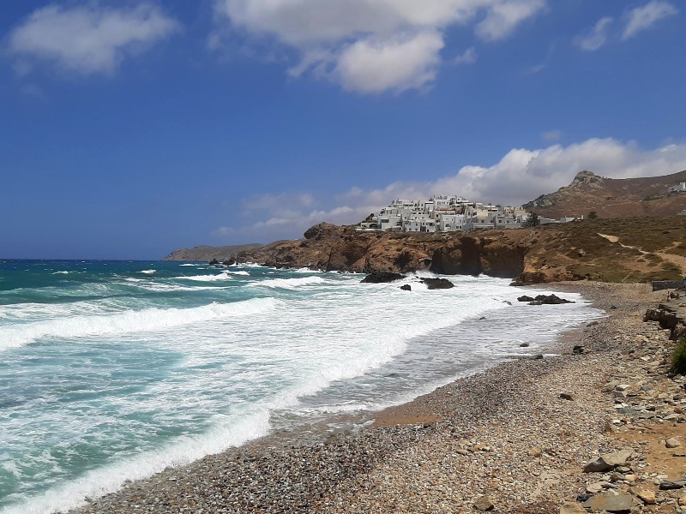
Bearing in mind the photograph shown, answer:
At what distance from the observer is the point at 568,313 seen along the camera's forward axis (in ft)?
77.4

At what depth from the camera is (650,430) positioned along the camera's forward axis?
21.7ft

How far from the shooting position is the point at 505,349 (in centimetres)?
1550

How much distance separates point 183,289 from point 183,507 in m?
40.2

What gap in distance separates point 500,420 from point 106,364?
1102 cm

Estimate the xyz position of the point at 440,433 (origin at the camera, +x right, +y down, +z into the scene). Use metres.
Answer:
(1.61, 2.92, 7.88)

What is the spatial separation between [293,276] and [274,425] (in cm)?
6487

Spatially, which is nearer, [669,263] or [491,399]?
[491,399]

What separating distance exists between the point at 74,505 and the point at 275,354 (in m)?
9.13

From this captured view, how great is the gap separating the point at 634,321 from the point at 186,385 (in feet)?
53.6

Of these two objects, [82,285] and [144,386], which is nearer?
[144,386]

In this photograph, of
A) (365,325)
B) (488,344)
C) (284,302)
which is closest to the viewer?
(488,344)

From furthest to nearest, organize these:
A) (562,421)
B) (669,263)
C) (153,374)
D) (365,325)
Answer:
(669,263) > (365,325) > (153,374) > (562,421)

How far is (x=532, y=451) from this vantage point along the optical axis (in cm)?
642

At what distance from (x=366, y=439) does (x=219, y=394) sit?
4.27 metres

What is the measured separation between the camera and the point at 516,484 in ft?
18.0

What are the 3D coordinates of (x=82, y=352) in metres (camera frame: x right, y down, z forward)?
(-8.46, 3.11, 15.47)

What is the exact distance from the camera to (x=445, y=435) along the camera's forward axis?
768 cm

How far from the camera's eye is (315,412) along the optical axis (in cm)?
954

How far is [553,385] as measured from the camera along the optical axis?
33.3 ft

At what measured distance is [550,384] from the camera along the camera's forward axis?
33.9 feet

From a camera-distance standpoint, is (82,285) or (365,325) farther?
(82,285)

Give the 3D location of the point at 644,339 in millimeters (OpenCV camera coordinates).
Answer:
(8920, 2449, 14086)
